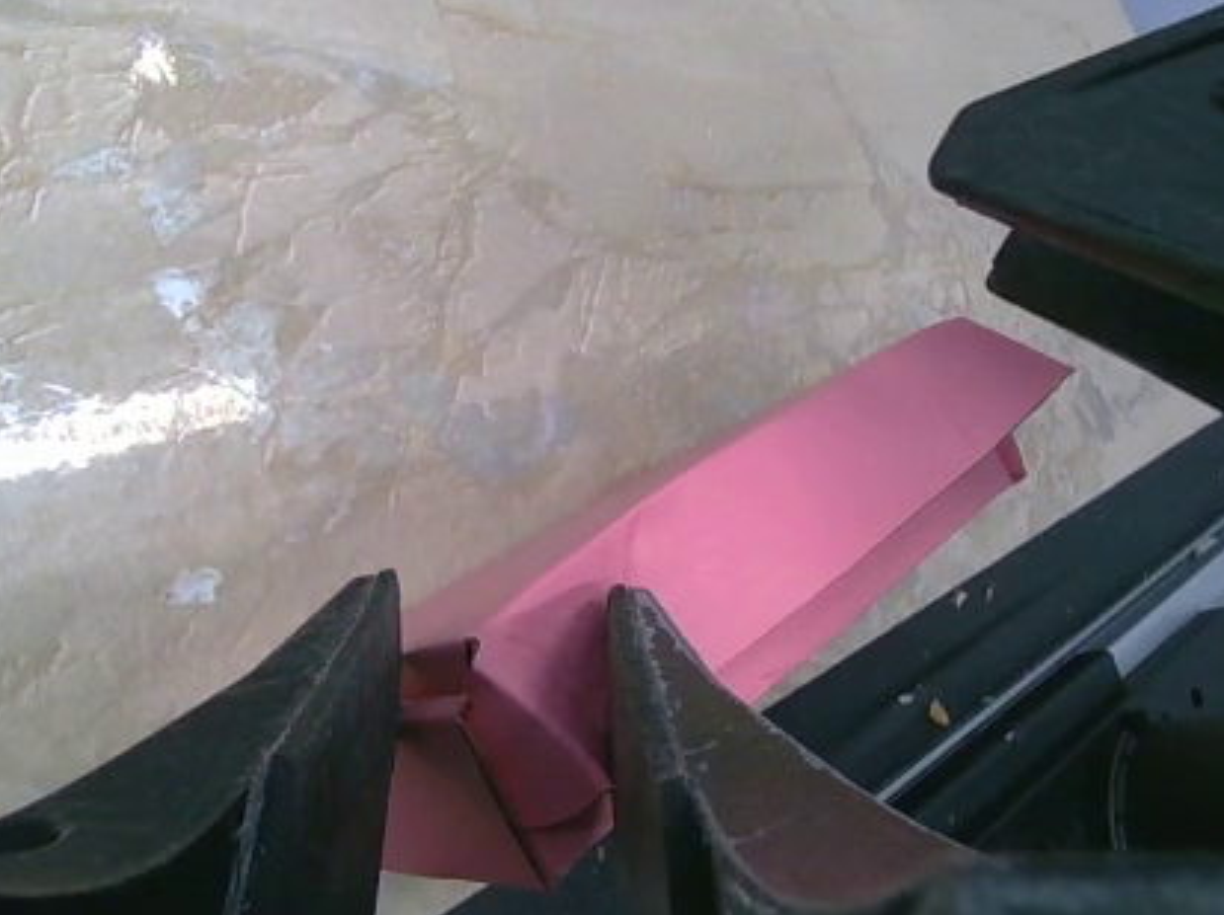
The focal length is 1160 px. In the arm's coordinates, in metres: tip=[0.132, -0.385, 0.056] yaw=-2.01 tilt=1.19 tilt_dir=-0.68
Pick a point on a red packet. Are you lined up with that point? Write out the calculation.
Red packet: at (772, 534)
Where the gripper would land, going straight down: (500, 623)
Gap right in the picture ~ 0.039 m
Gap up in the picture ~ 0.014 m
Picture right, in the arm's axes = (cos(yaw), sin(yaw)) = (cos(-2.01), sin(-2.01)) = (-0.425, -0.905)
Picture up, in the arm's axes = (-sin(yaw), cos(yaw)) = (0.905, -0.425)
Move = gap right * picture right + gap up * picture up = 0.039 * (-0.425, -0.905) + 0.014 * (0.905, -0.425) = (-0.004, -0.041) m
Target = tip + move = (0.132, -0.385) + (-0.004, -0.041) = (0.128, -0.426) m
Distance to move = sqrt((-0.004)**2 + (-0.041)**2) = 0.041 m
Lined up (within 0.02 m)? 0.041 >= 0.02, so no
